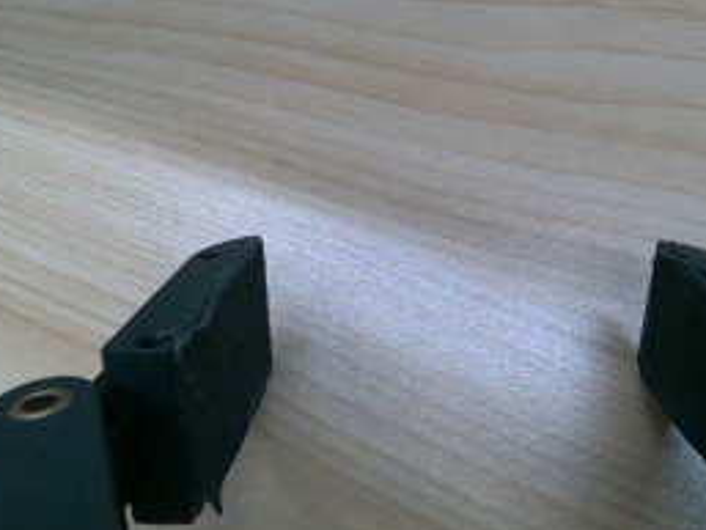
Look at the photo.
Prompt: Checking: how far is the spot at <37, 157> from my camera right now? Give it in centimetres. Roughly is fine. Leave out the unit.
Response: 13

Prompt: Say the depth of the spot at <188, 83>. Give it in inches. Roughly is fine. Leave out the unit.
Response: 6

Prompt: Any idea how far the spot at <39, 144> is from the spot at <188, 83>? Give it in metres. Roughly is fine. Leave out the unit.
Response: 0.03

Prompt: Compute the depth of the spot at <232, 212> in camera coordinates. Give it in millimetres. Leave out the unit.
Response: 124

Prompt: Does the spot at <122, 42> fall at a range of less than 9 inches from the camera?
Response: Yes

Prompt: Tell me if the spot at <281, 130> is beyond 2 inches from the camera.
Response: Yes

